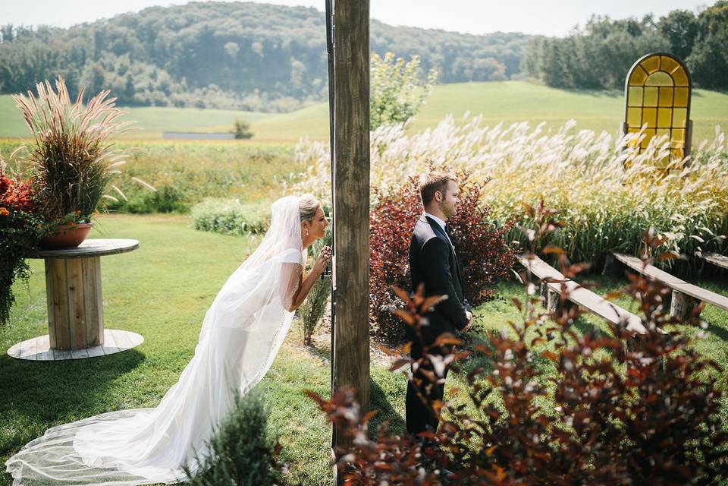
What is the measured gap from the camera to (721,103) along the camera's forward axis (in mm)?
16562

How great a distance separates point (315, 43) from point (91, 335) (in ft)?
225

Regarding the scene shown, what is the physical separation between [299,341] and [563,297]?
4339mm

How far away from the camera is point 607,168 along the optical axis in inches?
347

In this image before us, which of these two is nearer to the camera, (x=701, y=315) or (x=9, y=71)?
(x=701, y=315)

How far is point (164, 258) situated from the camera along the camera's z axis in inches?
397

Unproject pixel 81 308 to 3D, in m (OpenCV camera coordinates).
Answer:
(-2.66, 0.62, 5.27)

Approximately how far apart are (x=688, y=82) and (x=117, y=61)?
54093mm

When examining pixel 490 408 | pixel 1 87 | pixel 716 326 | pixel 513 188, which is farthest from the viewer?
pixel 1 87

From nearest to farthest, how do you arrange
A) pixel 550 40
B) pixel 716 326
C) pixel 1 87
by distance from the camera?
pixel 716 326
pixel 1 87
pixel 550 40

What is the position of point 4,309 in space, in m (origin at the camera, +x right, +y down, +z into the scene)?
(-3.14, 0.58, 4.90)

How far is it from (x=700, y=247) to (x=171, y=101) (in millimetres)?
56072

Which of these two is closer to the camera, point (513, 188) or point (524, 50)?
point (513, 188)

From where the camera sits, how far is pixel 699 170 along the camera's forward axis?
31.7ft

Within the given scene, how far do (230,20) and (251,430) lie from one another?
259 feet

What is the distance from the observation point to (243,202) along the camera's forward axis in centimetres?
1702

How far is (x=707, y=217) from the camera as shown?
26.6ft

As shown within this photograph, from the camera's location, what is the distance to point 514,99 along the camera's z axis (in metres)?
45.1

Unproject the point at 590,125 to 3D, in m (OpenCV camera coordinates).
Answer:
(13.18, -6.82, 32.62)

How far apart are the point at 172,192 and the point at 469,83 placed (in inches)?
1605

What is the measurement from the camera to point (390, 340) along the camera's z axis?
5590 mm

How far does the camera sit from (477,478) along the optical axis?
1679 millimetres
